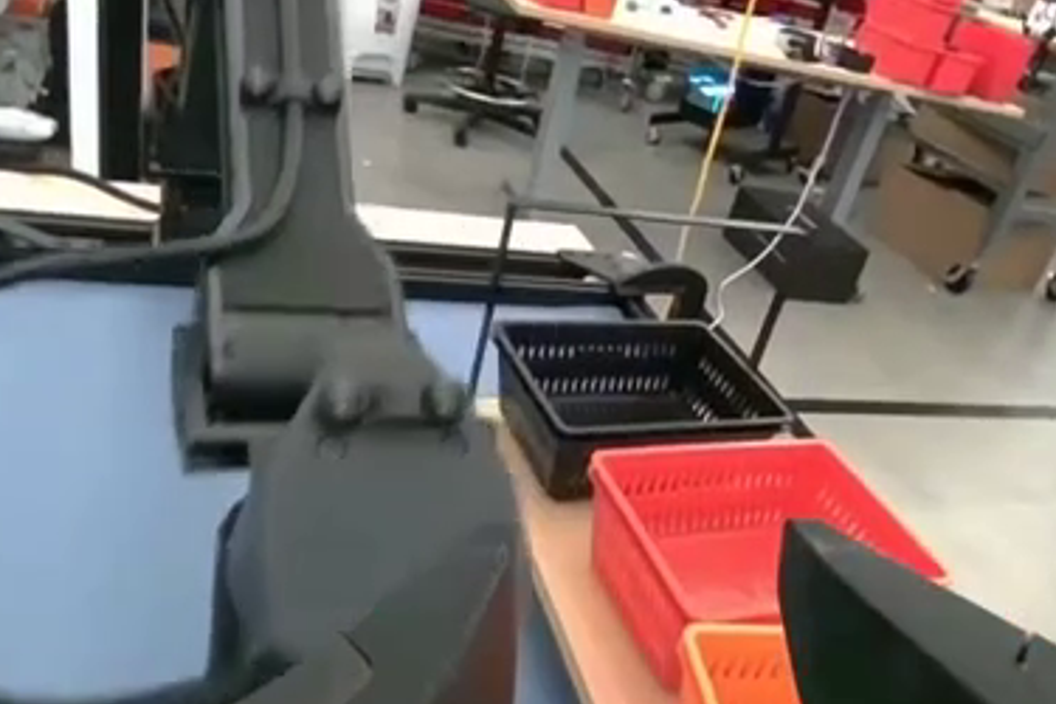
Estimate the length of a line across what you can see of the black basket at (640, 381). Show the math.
Physical span ≈ 16.7 cm
Edges: (504, 414), (771, 386)
Span in the image = sqrt((771 - 504)^2 + (414 - 386)^2) = 268 px
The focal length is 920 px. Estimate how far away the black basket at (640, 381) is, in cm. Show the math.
Distance = focal length * physical span / span in the image = 920 * 16.7 / 268 = 57.3 cm
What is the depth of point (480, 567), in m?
0.09
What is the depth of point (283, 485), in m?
0.19
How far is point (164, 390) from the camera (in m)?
0.58
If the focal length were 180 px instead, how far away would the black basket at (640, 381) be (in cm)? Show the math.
Distance = focal length * physical span / span in the image = 180 * 16.7 / 268 = 11.2 cm
